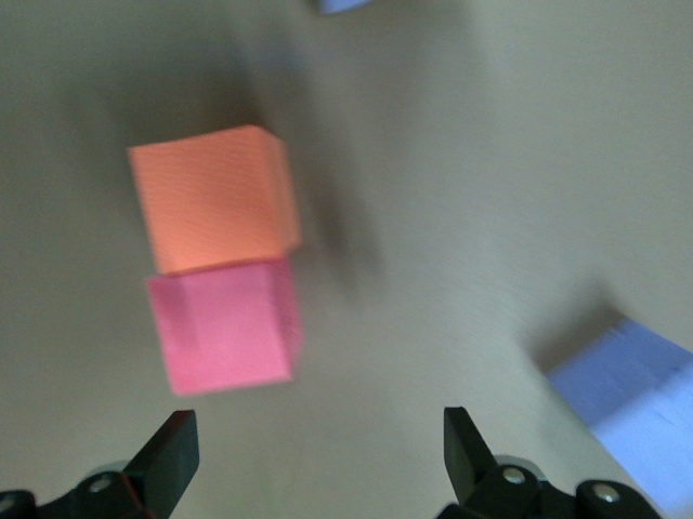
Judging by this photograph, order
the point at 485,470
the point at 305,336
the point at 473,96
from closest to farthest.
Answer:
the point at 485,470 → the point at 473,96 → the point at 305,336

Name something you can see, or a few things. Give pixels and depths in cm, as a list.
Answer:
- orange cube (211,198): 18.6 cm

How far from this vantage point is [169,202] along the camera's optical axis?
0.19 metres

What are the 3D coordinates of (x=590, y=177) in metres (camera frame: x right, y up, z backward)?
(0.137, 0.047, -0.235)

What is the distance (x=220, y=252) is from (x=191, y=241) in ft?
0.05

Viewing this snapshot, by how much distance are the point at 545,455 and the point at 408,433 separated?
0.09 metres

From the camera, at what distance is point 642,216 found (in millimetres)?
238

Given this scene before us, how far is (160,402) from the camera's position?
0.896 ft

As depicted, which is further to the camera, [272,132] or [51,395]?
[51,395]

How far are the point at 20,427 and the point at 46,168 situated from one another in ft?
0.58

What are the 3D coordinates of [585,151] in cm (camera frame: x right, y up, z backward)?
(13.2, 6.1, -23.3)

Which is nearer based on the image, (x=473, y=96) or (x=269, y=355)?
(x=269, y=355)

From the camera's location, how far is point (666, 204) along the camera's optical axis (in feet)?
0.77

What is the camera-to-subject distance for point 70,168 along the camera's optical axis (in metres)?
0.25

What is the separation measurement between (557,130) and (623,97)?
1.51 inches

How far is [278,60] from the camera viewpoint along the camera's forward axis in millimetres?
234

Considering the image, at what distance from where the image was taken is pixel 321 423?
0.27 metres

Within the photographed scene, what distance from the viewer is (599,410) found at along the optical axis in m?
0.21
